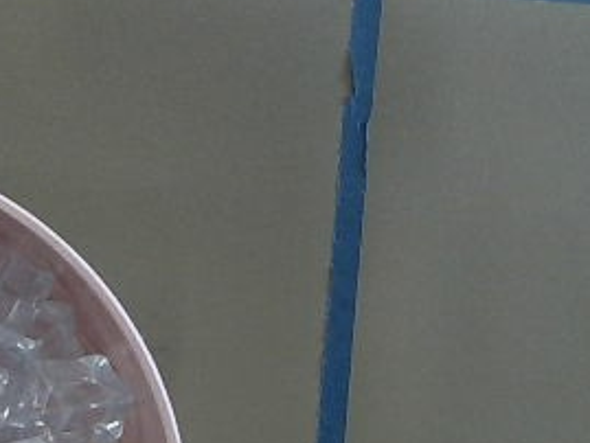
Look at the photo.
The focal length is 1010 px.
**Question:** What is the distance between the camera and the surface at column 367, row 248?
[A] 0.16 m [B] 0.37 m [C] 0.25 m [D] 0.11 m
**Answer:** [B]

**Question:** I'd like to know the distance between the surface at column 461, row 226 and the surface at column 299, row 183.
[A] 0.03 m [B] 0.06 m
**Answer:** [B]

**Question:** i need the depth for the surface at column 132, row 290
[A] 0.36 m [B] 0.64 m
**Answer:** [A]

**Question:** What's the camera's distance to the surface at column 461, row 226?
[A] 0.66 m [B] 0.37 m
**Answer:** [B]

**Question:** Looking at this photo, what's the depth of the surface at column 299, row 183?
[A] 0.17 m [B] 0.37 m [C] 0.04 m [D] 0.08 m
**Answer:** [B]

**Question:** I want to know how far the surface at column 391, row 36 is from the camera.
[A] 0.17 m [B] 0.37 m
**Answer:** [B]

